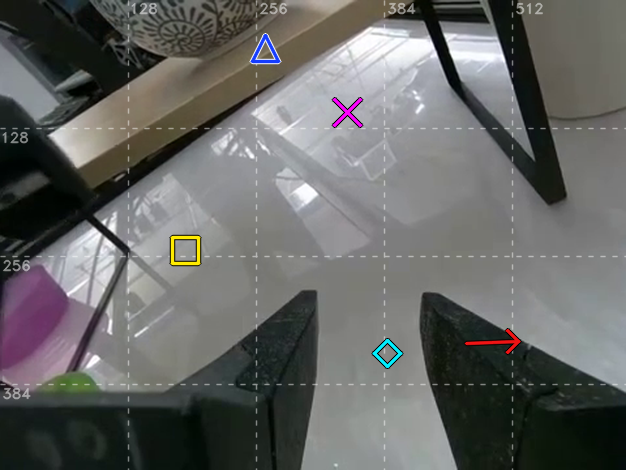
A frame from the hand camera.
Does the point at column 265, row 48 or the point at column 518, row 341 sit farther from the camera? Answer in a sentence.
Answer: Given the point at column 265, row 48 and the point at column 518, row 341, the farther one from the lens is the point at column 265, row 48.
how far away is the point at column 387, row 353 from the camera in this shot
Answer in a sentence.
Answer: Along the camera's viewing axis, the point at column 387, row 353 is 237 mm out.
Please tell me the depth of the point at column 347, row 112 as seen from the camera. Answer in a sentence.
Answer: In this image, the depth of the point at column 347, row 112 is roughly 495 mm.
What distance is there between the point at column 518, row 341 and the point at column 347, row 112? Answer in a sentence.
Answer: The 3D distance between the point at column 518, row 341 and the point at column 347, row 112 comes to 452 mm.
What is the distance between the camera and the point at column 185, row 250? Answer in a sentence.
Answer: Relative to the camera, the point at column 185, row 250 sits at a depth of 459 mm.
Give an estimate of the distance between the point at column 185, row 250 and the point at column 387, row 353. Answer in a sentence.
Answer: The Euclidean distance from the point at column 185, row 250 to the point at column 387, row 353 measures 290 mm.
